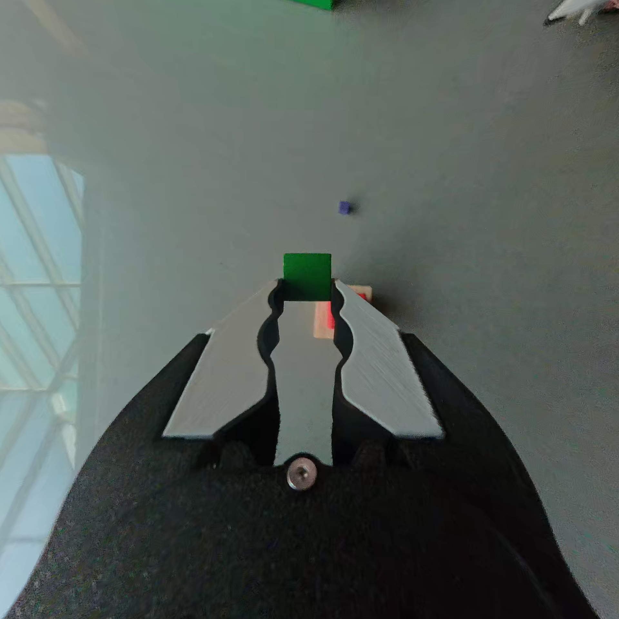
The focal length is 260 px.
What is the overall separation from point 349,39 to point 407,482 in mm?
426

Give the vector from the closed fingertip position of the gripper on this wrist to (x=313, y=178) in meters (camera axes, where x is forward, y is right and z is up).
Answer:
(0.143, 0.005, 0.135)

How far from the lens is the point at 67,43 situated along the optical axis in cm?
30.5

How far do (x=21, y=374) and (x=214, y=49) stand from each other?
43.4 cm

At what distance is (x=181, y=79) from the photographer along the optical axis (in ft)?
0.99

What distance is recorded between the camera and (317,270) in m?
0.14

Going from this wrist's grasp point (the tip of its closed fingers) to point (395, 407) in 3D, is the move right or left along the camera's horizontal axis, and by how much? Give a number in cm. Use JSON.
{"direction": "right", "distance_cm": 2.3}

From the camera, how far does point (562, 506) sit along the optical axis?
279 millimetres

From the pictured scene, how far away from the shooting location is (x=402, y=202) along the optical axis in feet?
0.96

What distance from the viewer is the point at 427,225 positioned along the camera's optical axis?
29.2cm

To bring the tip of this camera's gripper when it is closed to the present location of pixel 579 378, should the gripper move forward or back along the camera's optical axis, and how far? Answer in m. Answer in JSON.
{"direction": "forward", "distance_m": 0.130}

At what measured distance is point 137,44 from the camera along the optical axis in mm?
304

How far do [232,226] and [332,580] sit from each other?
304 mm

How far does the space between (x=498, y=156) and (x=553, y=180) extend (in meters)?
0.07

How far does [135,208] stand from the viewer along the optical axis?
0.30m

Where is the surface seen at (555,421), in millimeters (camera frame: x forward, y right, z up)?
(282, 266, -122)

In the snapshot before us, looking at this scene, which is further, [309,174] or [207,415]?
[309,174]

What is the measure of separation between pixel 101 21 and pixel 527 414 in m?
0.66

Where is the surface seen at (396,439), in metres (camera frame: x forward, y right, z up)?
(0.063, 0.021, -0.031)

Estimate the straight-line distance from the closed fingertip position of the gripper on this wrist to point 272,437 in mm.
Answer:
206

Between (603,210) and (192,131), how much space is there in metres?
0.47

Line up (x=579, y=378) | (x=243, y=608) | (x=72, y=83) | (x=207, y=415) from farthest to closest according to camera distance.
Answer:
(x=72, y=83)
(x=579, y=378)
(x=207, y=415)
(x=243, y=608)

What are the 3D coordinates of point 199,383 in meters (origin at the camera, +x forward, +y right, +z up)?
(0.076, -0.032, -0.022)

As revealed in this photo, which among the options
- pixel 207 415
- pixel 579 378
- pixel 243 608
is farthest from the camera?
pixel 579 378

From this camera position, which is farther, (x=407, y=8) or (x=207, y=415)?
(x=407, y=8)

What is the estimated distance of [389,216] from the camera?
0.962 feet
